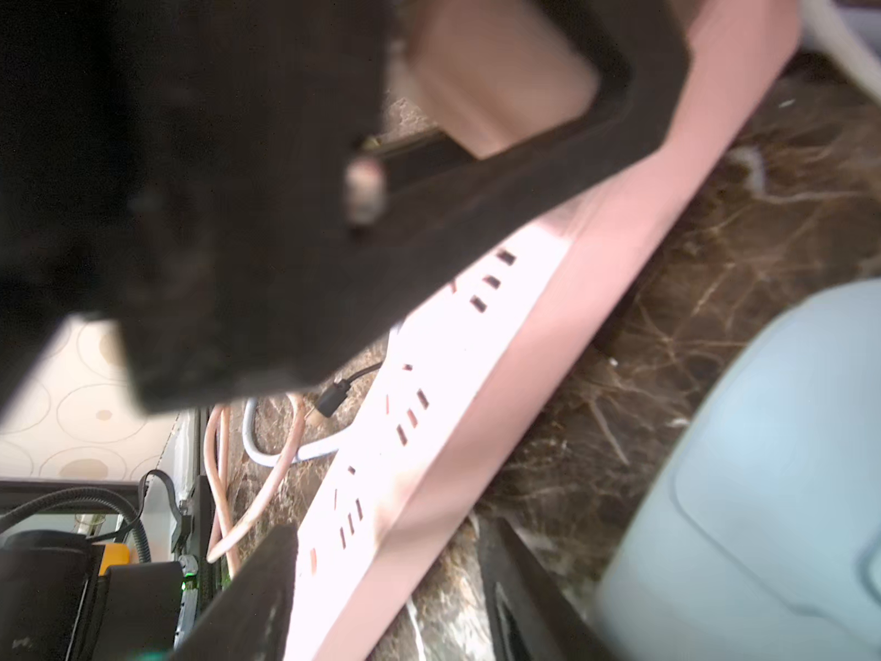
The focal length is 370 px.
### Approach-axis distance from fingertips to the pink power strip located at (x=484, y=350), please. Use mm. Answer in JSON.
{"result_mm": 18}

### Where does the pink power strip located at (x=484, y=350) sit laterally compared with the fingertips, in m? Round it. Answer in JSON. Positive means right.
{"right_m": 0.02}

